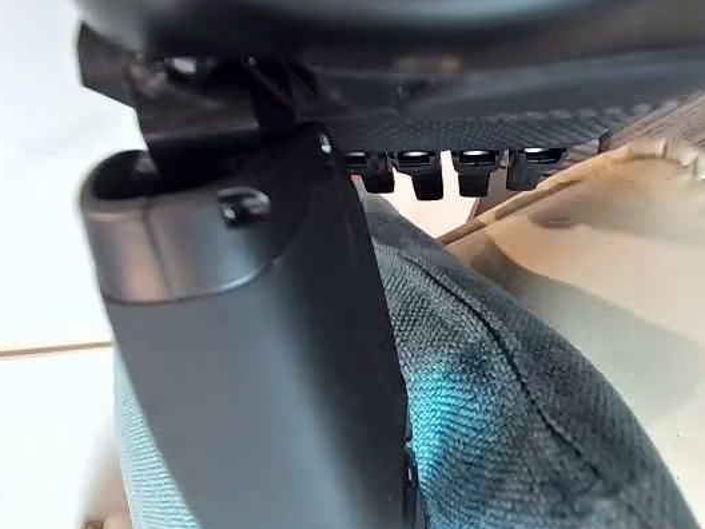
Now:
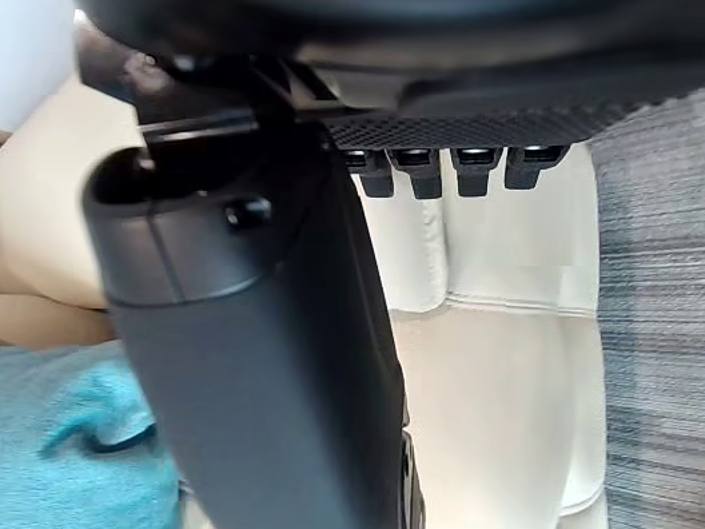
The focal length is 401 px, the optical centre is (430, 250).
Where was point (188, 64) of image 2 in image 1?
on the gripper
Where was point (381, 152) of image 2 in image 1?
on the gripper
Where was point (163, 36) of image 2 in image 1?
on the gripper
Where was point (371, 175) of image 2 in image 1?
on the gripper
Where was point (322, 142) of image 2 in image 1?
on the gripper
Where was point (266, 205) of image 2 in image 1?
on the gripper
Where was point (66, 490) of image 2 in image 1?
out of view
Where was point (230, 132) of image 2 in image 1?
on the gripper
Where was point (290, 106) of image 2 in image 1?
on the gripper
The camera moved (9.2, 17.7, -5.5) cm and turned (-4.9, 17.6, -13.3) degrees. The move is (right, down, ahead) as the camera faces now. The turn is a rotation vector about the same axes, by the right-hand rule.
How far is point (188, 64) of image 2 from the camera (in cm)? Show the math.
Match in image 1: it moves with the camera, so can't triangulate
Depth: about 4.8 cm
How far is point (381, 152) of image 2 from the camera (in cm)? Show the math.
Match in image 1: it moves with the camera, so can't triangulate
Depth: about 10.4 cm
